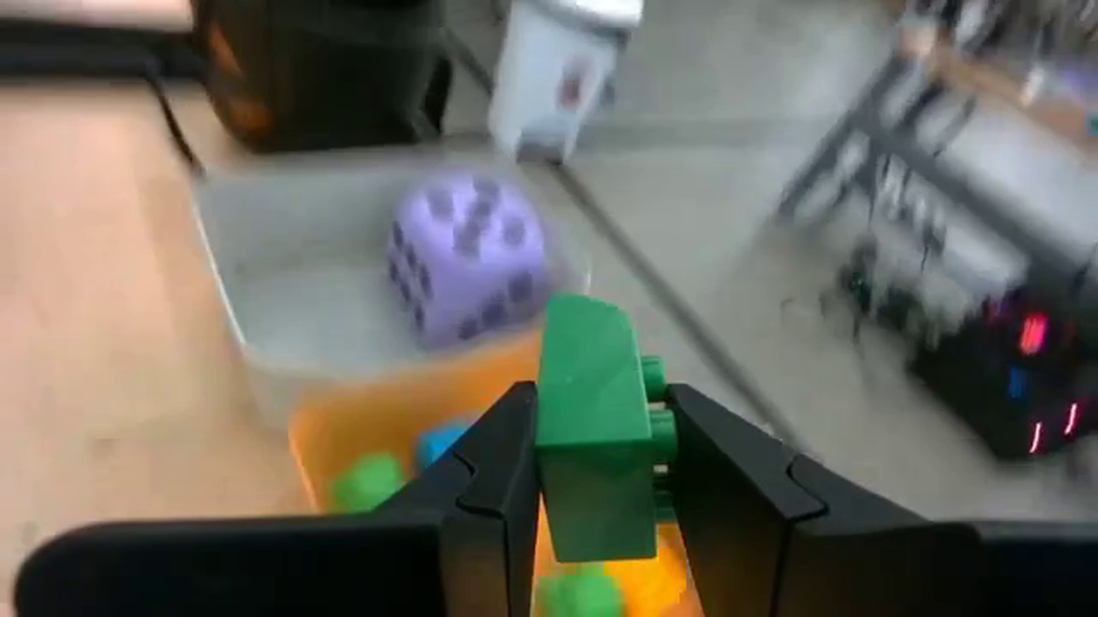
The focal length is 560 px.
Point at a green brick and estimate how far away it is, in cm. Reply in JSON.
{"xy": [591, 420], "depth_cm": 9.5}
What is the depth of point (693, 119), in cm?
278.0
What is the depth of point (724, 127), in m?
2.843
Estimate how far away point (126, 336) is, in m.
0.302
